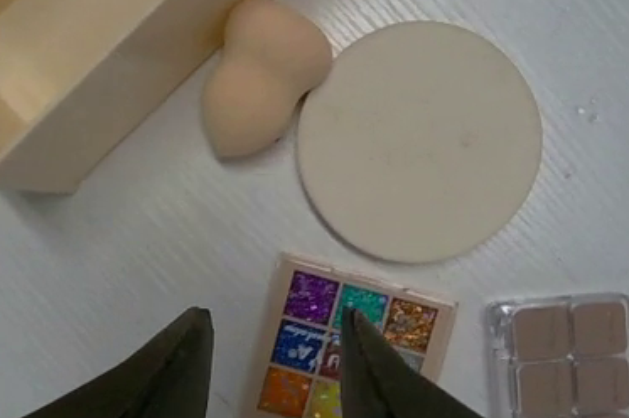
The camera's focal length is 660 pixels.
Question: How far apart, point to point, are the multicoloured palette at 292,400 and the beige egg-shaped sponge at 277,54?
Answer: 128 mm.

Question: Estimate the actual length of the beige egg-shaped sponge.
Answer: 53 mm.

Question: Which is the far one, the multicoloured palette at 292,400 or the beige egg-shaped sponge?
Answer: The multicoloured palette.

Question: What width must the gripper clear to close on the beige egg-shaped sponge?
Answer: 31 mm.

